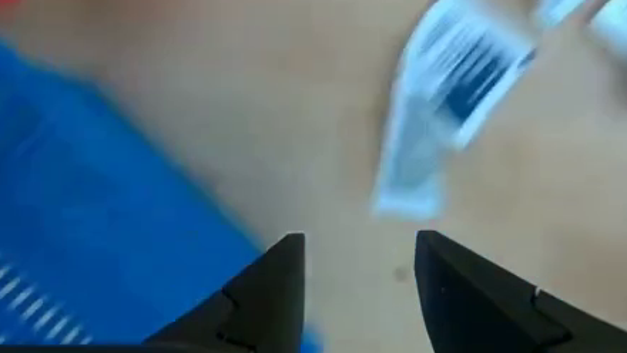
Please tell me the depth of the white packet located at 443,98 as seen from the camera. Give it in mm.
194 millimeters
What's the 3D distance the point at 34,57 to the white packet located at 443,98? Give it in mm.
173 millimeters
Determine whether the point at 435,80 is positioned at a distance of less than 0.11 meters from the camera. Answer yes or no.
no
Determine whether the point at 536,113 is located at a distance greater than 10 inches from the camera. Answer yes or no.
no
